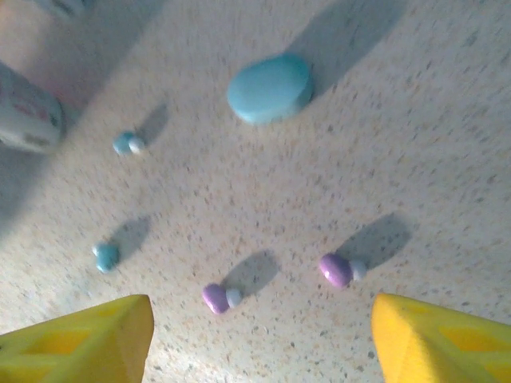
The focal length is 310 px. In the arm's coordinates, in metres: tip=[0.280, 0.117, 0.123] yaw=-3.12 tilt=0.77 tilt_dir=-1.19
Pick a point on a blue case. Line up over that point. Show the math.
Blue case: at (270, 87)
Where the gripper would land: (320, 291)
Error right in the image ≈ -0.021 m
Error up in the image ≈ 0.132 m
Image right, in the arm's axes = (cos(yaw), sin(yaw)) = (cos(-3.12), sin(-3.12)) = (-1.000, -0.022)
Image up, in the arm's axes = (-sin(yaw), cos(yaw)) = (0.022, -1.000)
Move = error right × image right + error up × image up = -0.021 × (-1.000, -0.022) + 0.132 × (0.022, -1.000) = (0.024, -0.132) m
Goal = tip + move = (0.280, 0.117) + (0.024, -0.132) = (0.304, -0.015) m
Length of the move = √(0.024² + (-0.132)²) = 0.134 m
Lined up before the move (within 0.02 m)? 0.134 ≥ 0.02, so no
